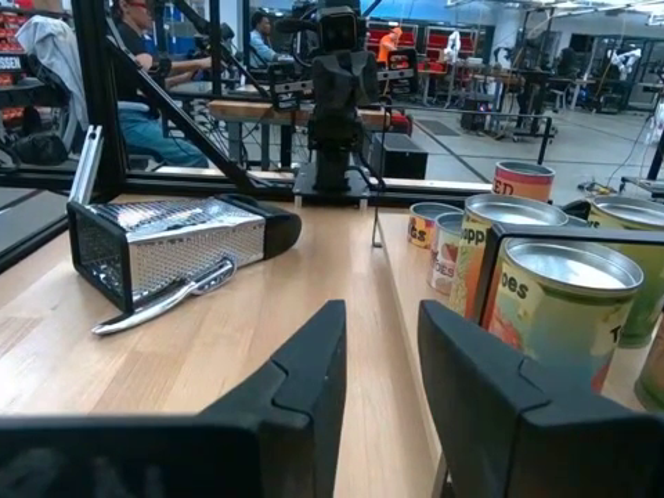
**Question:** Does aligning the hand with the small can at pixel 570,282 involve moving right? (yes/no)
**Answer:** Yes.

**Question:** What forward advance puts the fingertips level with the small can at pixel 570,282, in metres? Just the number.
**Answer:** 0.097

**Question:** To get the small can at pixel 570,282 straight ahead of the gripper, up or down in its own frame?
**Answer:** down

